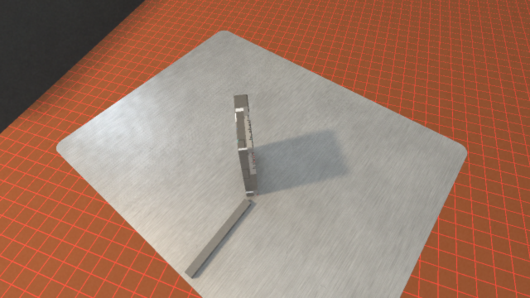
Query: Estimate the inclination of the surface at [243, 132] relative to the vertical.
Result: ~90 degrees.
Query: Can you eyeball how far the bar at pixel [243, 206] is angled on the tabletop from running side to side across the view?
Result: ~54 degrees.
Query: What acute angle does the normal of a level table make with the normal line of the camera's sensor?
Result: ~34 degrees.
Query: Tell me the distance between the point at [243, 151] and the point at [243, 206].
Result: ~8.2 centimetres.
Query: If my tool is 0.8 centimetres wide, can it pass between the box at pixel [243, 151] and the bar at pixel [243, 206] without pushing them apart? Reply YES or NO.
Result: NO.
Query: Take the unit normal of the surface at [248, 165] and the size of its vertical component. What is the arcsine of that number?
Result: ~0 degrees.
